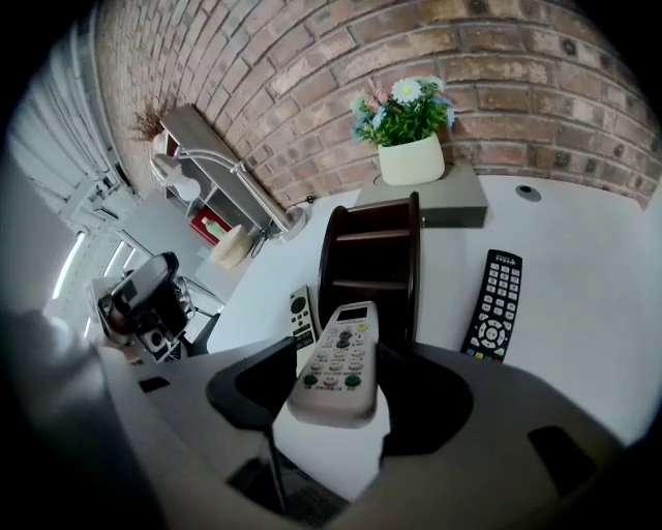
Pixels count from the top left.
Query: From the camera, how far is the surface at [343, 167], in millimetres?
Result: 404 mm
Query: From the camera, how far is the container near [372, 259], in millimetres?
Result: 181 mm
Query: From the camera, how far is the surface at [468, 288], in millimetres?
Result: 173 mm
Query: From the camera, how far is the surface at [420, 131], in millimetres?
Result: 193 mm
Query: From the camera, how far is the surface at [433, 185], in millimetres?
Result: 240 mm
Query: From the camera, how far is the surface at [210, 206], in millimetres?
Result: 613 mm
